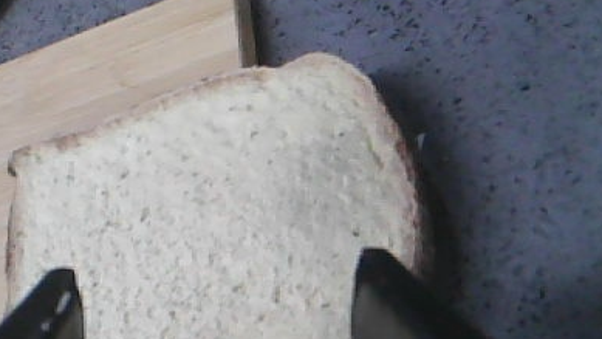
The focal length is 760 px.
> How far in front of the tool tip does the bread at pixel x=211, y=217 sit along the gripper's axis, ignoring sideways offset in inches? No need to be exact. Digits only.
4
